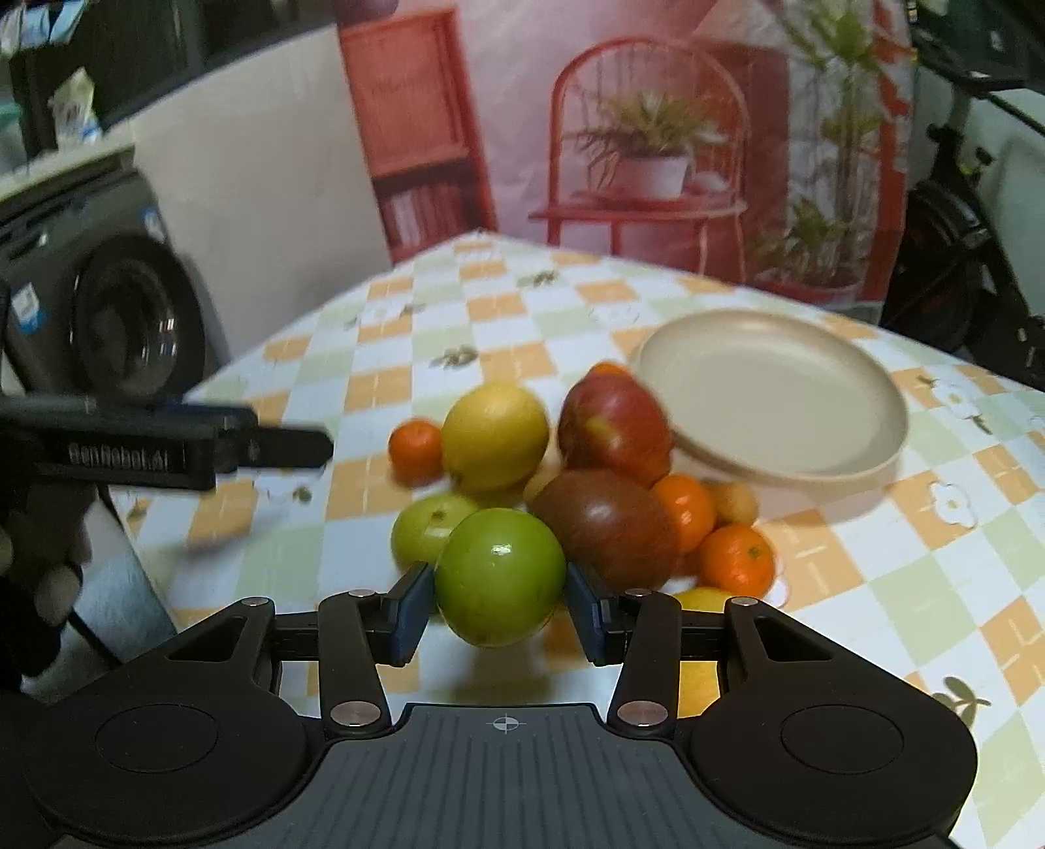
Can you tell whether the green apple seen at (502, 564) is broader than 0.017 m? Reply YES or NO. YES
In terms of distance to the camera, which is greater: the green apple seen at (502, 564) or the red apple seen at (611, 422)? The red apple
I'd like to know the width of the lemon seen at (495, 432). 0.056 m
I'd like the distance from the camera to the lemon seen at (495, 432). 0.248 m
